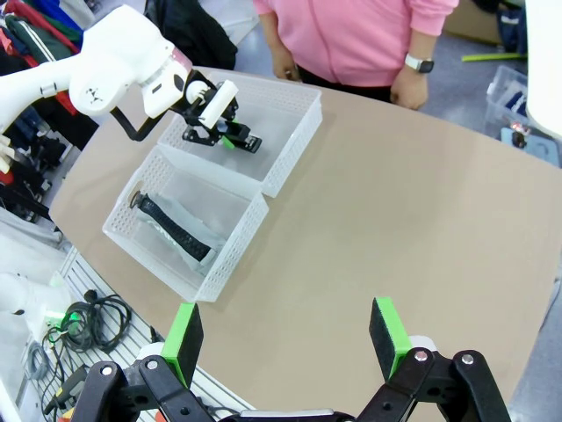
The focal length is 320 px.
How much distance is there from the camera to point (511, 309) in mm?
380

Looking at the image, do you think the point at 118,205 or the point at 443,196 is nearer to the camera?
the point at 443,196

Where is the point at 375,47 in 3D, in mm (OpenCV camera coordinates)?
(208, -374, 619)

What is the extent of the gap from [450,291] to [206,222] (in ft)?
1.466

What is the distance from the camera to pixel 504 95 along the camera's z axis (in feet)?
4.712

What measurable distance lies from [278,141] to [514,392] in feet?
2.019

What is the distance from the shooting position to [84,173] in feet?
2.642

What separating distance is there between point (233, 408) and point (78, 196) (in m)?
0.685

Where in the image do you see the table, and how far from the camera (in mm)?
(395, 229), 488 mm

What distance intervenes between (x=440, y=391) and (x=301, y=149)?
0.531 meters

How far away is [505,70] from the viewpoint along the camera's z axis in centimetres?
139.3

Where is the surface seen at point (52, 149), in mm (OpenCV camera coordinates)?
(-2244, -655, 2511)

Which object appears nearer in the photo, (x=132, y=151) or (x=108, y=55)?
(x=108, y=55)

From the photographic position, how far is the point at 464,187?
0.476m

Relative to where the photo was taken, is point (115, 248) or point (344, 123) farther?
point (115, 248)

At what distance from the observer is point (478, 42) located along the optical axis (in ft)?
5.550

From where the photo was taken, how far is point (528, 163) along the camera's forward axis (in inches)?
17.73

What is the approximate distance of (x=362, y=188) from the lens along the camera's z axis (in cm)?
53.3
